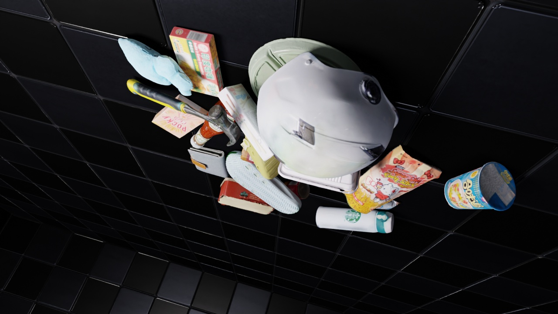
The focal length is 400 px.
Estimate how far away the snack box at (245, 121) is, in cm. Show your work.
Endpoints: (225, 87), (273, 155)
Real size ≈ 16.4 cm
Size in the image = √((273 − 225)² + (155 − 87)²) = 83 px
Depth = focal length × real size ÷ size in the image = 400 × 16.4 ÷ 83 = 79.0 cm
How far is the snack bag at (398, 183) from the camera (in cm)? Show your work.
Endpoints: (350, 206), (431, 166)
Real size ≈ 21.1 cm
Size in the image = √((431 − 350)² + (206 − 166)²) = 90 px
Depth = focal length × real size ÷ size in the image = 400 × 21.1 ÷ 90 = 93.8 cm
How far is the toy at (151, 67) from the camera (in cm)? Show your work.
Endpoints: (121, 49), (192, 85)
Real size ≈ 16.0 cm
Size in the image = √((192 − 121)² + (85 − 49)²) = 80 px
Depth = focal length × real size ÷ size in the image = 400 × 16.0 ÷ 80 = 80.0 cm
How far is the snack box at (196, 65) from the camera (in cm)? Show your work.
Endpoints: (174, 27), (217, 96)
Real size ≈ 15.8 cm
Size in the image = √((217 − 174)² + (96 − 27)²) = 81 px
Depth = focal length × real size ÷ size in the image = 400 × 15.8 ÷ 81 = 78.0 cm
